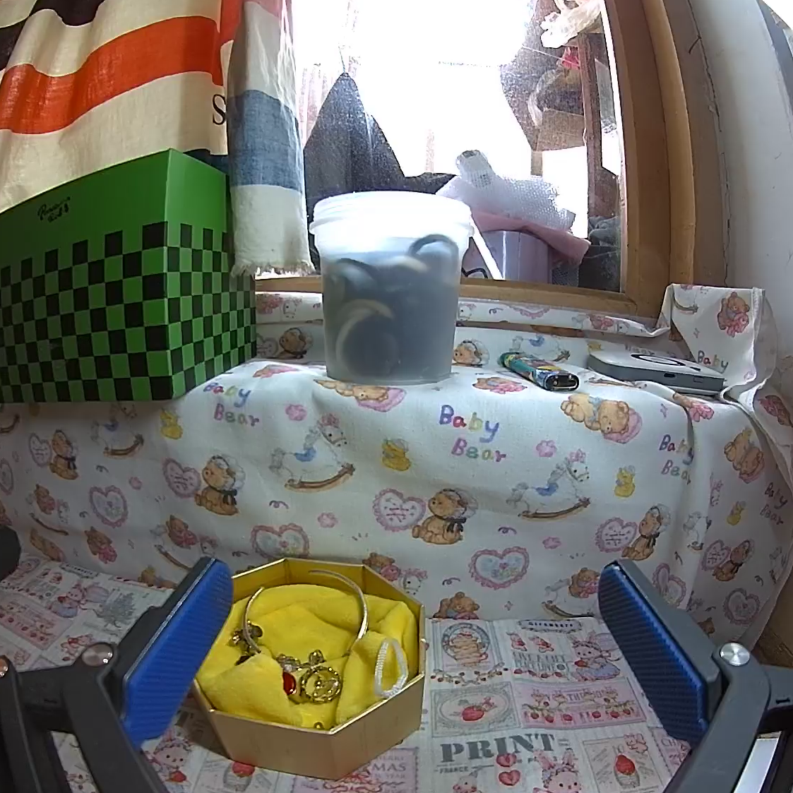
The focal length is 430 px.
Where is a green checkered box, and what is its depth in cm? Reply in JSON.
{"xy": [111, 289], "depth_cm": 17.4}
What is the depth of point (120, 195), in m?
0.16
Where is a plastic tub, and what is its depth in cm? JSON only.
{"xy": [390, 251], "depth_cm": 20.8}
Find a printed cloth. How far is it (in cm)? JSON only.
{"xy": [489, 493], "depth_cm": 23.0}
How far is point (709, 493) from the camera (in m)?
0.21
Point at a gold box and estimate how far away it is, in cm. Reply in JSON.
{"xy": [304, 751], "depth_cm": 13.3}
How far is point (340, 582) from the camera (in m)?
0.23
